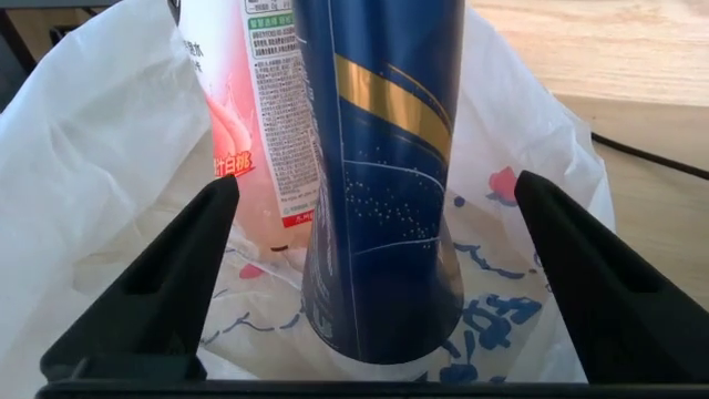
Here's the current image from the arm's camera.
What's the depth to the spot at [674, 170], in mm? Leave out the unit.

235

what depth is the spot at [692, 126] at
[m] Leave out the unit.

0.281

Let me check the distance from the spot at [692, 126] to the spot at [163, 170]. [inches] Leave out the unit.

15.4

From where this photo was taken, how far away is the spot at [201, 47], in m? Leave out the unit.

0.131

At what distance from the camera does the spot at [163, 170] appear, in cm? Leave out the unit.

21.3

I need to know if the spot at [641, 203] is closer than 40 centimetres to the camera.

Yes

